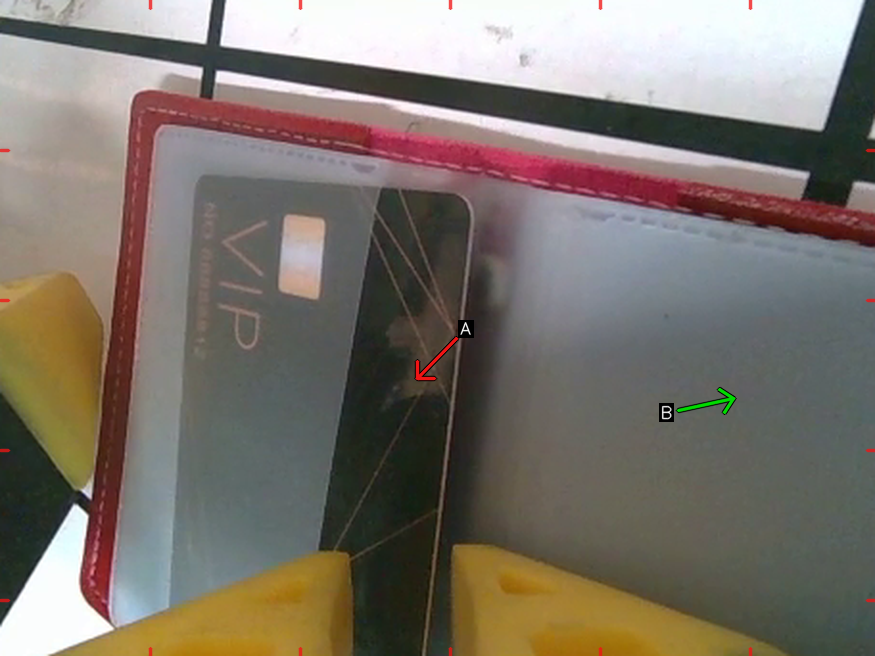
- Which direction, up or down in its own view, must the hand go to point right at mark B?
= up
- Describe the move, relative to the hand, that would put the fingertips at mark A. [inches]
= 0.1 to the right, 0.9 up and 0.5 forward
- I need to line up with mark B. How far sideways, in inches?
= 1.2 to the right
